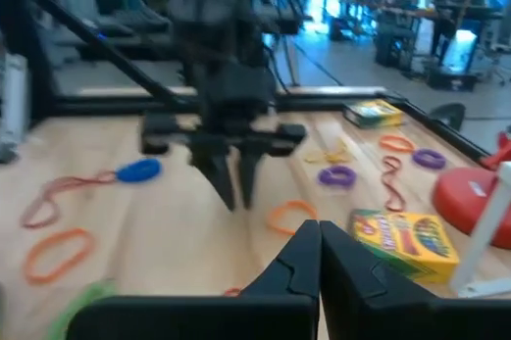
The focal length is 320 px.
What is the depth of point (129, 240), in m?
0.328
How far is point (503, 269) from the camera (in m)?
0.323
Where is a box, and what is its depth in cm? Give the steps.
Location: (372, 114)
Edge pixels: (344, 117), (401, 111)
Span in pixels = sqrt((401 - 344)**2 + (117 - 111)**2) = 57 px
True span ~ 11.4 cm
Depth = focal length * true span / span in pixels = 320 * 11.4 / 57 = 64.0 cm
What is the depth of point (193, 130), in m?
0.320
